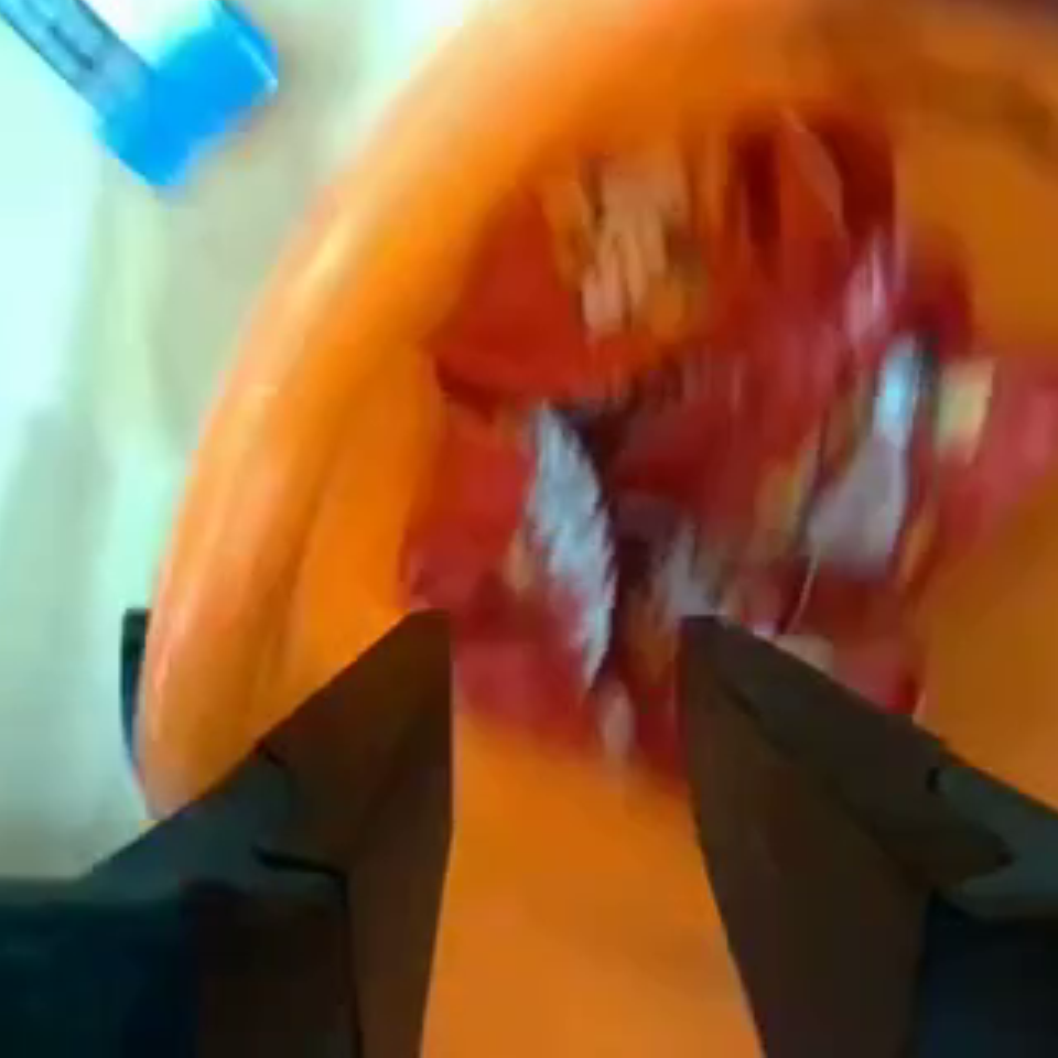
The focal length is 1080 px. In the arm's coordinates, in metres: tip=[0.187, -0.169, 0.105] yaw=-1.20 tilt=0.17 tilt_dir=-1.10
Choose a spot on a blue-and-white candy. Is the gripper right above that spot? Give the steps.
Blue-and-white candy: at (71, 4)
Where the gripper would land: (428, 387)
Gap right in the picture ~ -0.059 m
Gap up in the picture ~ 0.071 m
Picture right, in the arm's axes = (cos(yaw), sin(yaw)) = (cos(-1.20), sin(-1.20)) = (0.362, -0.932)
Picture up, in the arm's axes = (-sin(yaw), cos(yaw)) = (0.932, 0.362)
Move = gap right * picture right + gap up * picture up = -0.059 * (0.362, -0.932) + 0.071 * (0.932, 0.362) = (0.045, 0.081) m
Target = tip + move = (0.187, -0.169) + (0.045, 0.081) = (0.232, -0.088) m
Distance to move = sqrt(0.045**2 + 0.081**2) = 0.093 m
Lined up (within 0.02 m)? 0.093 >= 0.02, so no
